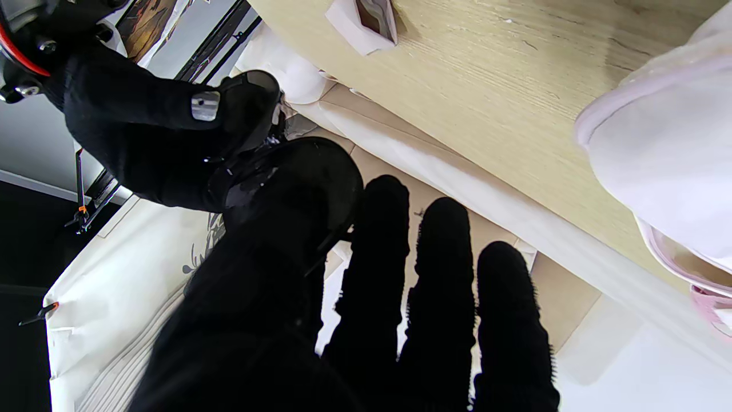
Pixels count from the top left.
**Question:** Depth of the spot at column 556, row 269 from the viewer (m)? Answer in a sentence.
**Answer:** In this image, the depth of the spot at column 556, row 269 is roughly 0.447 metres.

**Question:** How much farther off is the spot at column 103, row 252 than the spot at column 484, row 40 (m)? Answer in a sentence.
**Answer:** The extra depth of the spot at column 103, row 252 over the spot at column 484, row 40 is 0.590 metres.

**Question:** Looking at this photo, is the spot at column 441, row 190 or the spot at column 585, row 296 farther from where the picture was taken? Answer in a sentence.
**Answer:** Comparing the spot at column 441, row 190 with the spot at column 585, row 296, the object at greater depth is the spot at column 441, row 190.

